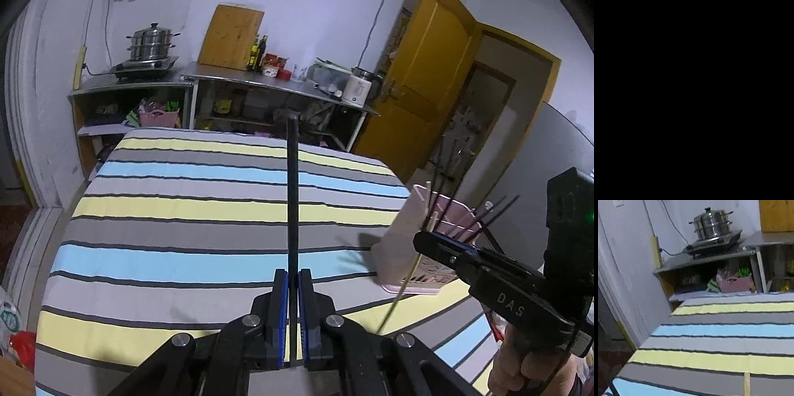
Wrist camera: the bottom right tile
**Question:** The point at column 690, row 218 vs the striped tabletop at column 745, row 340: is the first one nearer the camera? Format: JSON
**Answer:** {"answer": false}

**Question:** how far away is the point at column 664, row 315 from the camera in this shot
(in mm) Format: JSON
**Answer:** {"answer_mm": 1606}

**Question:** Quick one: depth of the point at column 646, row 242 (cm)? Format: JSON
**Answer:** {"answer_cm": 143.6}

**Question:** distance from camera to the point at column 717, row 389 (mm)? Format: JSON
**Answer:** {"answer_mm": 318}

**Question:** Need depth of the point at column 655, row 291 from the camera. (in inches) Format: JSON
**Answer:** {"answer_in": 59.9}

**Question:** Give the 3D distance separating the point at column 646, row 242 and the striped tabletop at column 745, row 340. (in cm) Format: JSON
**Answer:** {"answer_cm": 123.0}

